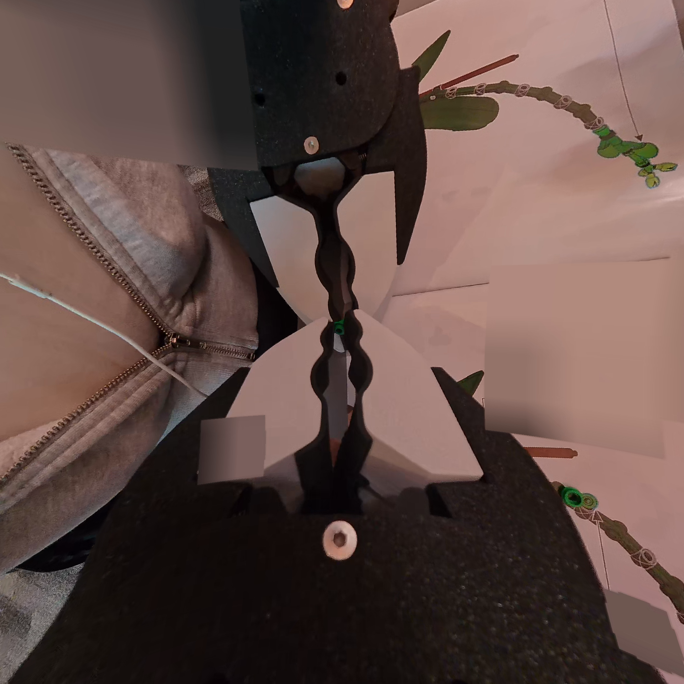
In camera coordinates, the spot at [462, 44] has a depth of 7.1 in.
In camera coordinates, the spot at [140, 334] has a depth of 7.0 in.
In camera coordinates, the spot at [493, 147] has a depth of 6.5 in.
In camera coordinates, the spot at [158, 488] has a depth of 2.4 in.
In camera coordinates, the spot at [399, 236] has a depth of 5.2 in.
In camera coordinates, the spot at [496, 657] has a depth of 1.5 in.
